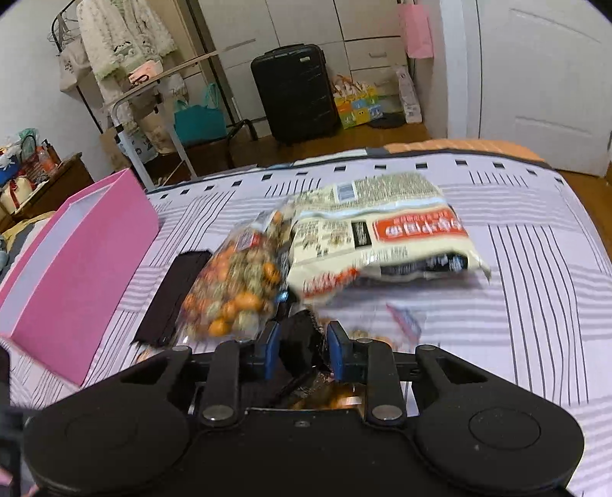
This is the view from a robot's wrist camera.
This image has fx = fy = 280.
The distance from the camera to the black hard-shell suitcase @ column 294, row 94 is 129cm.
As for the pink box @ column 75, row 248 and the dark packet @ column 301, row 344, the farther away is the pink box.
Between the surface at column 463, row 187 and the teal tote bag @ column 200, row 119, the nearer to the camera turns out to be the surface at column 463, row 187.
